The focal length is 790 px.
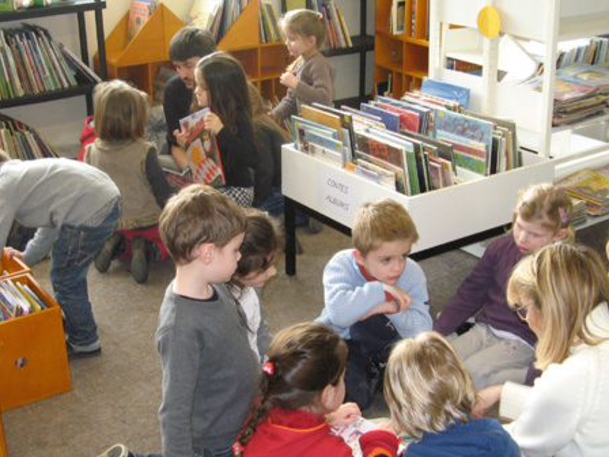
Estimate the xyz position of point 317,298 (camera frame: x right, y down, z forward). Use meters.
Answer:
(0.05, 0.30, 3.39)

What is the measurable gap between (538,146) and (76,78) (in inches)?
102

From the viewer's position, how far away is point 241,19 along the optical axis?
4832mm

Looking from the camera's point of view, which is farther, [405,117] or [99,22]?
[99,22]

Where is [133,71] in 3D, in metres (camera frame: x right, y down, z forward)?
(-1.04, -0.96, 4.79)

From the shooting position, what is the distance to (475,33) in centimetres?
385

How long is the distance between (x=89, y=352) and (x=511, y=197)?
5.63 feet

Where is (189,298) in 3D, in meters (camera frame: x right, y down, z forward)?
(-0.26, 0.16, 1.76)

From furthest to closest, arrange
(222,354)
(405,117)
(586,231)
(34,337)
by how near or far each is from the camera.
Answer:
1. (586,231)
2. (405,117)
3. (34,337)
4. (222,354)

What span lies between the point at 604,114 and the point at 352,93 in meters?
2.77

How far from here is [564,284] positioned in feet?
5.64

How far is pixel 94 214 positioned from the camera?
9.13ft

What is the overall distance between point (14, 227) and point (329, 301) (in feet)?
5.54

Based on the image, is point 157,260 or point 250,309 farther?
point 157,260

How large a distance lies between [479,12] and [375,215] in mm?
1283

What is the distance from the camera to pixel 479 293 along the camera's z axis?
107 inches

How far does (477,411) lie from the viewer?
76.7 inches

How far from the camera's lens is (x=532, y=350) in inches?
104

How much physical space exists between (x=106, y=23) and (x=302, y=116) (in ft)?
6.60

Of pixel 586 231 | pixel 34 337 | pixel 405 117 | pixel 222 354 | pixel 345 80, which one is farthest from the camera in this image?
pixel 345 80

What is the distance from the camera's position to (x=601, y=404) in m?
1.61

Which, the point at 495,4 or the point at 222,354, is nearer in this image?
the point at 222,354

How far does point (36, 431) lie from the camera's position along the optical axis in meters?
2.55
